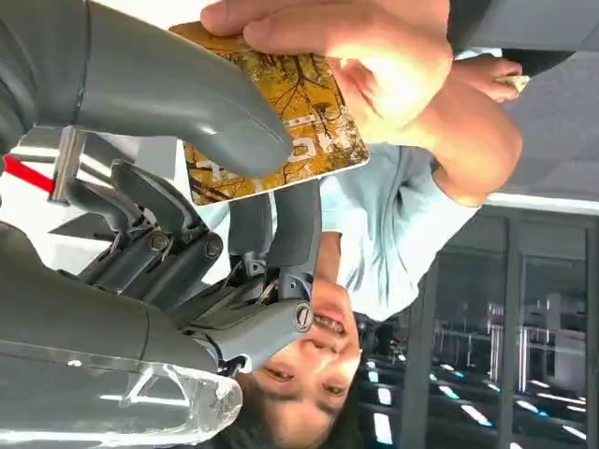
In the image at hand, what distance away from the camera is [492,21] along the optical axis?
0.490 meters

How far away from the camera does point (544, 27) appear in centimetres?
48.6

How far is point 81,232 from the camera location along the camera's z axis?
0.996 meters

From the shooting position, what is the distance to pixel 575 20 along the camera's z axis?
468mm

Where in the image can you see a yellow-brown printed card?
[300,131]

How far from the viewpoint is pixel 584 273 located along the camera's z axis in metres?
3.292
